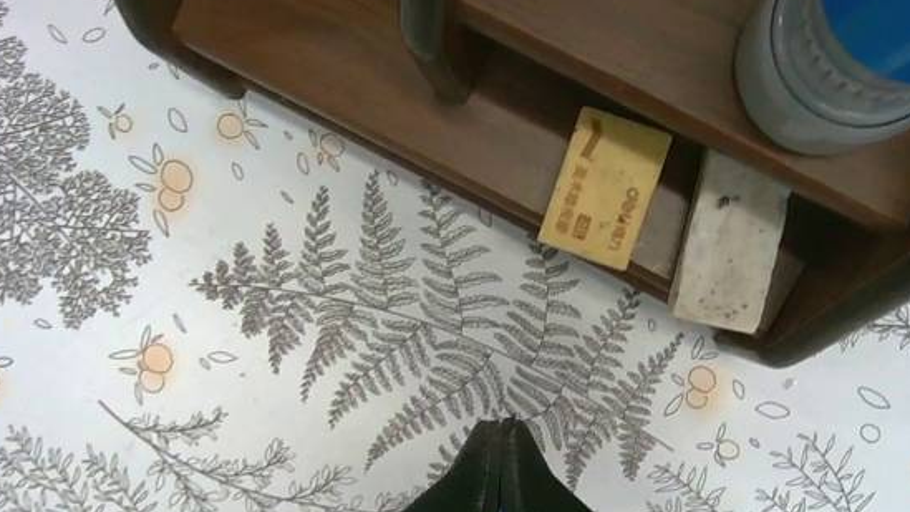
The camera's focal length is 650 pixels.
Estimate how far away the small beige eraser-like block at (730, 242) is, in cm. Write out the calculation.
Actual span ~ 2.1 cm
Edges: (687, 232), (778, 255)
Span in pixels = sqrt((778 - 687)**2 + (255 - 232)**2) = 94 px
Depth = focal length * actual span / span in pixels = 650 * 2.1 / 94 = 14.5 cm
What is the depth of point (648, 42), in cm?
11.8
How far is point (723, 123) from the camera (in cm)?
11.8
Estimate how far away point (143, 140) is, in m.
0.210
